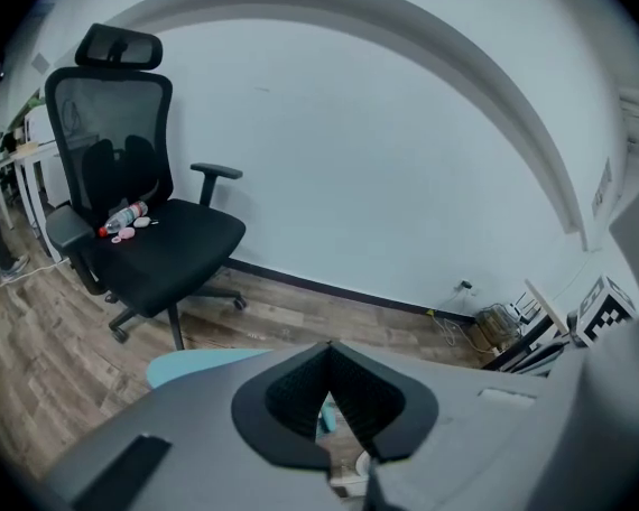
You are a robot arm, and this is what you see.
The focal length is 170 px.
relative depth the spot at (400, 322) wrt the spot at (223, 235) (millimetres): 497
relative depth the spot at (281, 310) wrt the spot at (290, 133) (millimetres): 291
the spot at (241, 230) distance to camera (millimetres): 661
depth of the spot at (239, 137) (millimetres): 637
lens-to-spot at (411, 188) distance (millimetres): 713
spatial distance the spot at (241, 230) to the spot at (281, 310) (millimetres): 499
